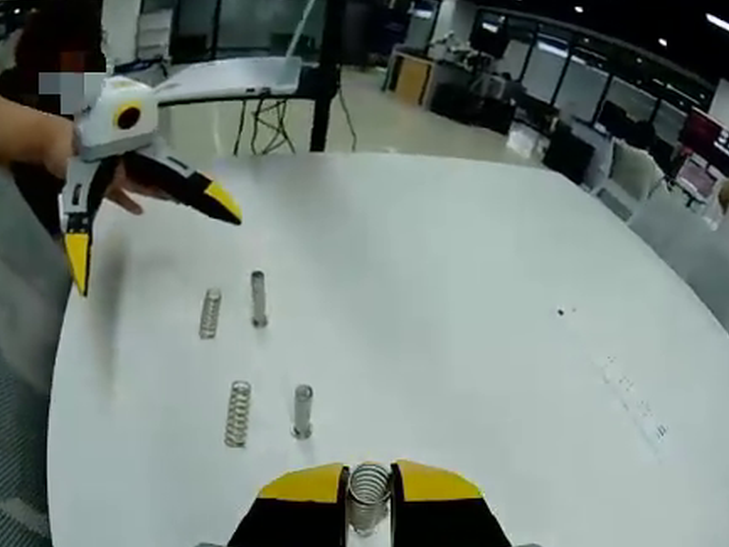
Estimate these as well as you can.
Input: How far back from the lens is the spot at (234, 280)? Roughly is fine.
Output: The spot at (234, 280) sits 36 cm from the camera.
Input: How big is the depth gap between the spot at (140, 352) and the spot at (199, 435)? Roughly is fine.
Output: The distance from the camera to the spot at (140, 352) exceeds that to the spot at (199, 435) by 4 cm.
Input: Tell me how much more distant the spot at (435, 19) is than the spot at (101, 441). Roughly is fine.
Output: The front-to-back separation from the spot at (101, 441) back to the spot at (435, 19) is 454 cm.
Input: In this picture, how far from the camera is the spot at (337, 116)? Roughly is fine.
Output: Looking through the camera, the spot at (337, 116) is about 357 cm away.
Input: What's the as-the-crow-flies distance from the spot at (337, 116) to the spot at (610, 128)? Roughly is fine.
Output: In the real scene, the spot at (337, 116) and the spot at (610, 128) are separated by 347 cm, point to point.
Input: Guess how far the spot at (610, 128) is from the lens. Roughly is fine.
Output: Along the camera's viewing axis, the spot at (610, 128) is 358 cm out.
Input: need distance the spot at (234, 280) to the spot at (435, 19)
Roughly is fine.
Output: distance from the spot at (234, 280) to the spot at (435, 19) is roughly 624 cm
